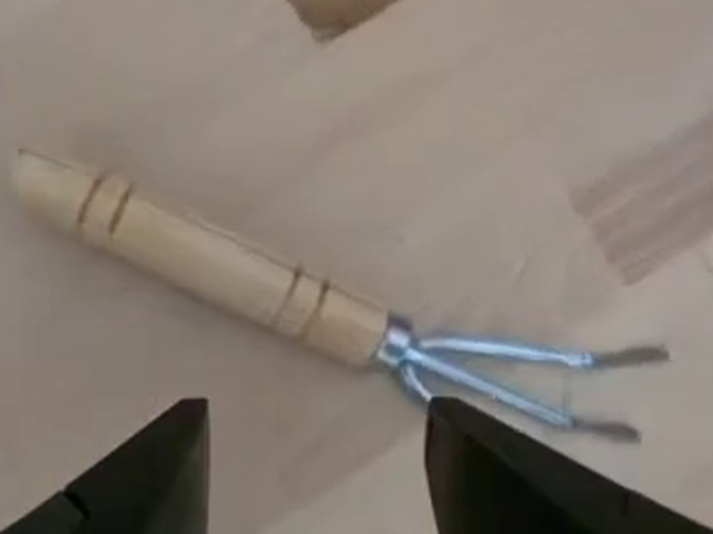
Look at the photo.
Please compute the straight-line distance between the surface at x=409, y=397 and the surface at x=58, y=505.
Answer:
5.0 inches
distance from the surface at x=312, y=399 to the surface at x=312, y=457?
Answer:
0.5 inches
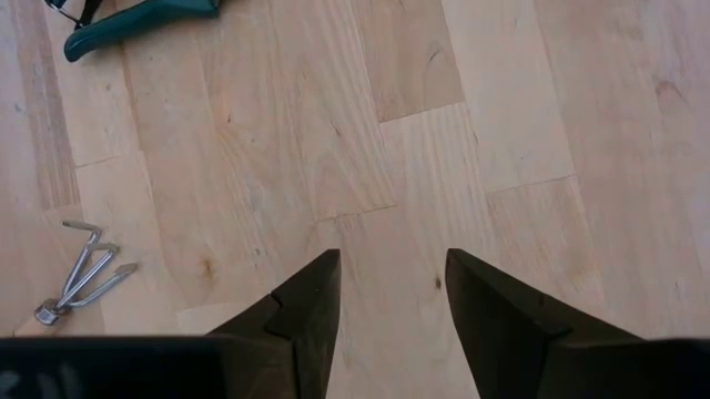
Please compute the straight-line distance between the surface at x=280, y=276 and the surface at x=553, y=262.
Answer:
5.8 inches
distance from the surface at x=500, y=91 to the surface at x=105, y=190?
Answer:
9.4 inches
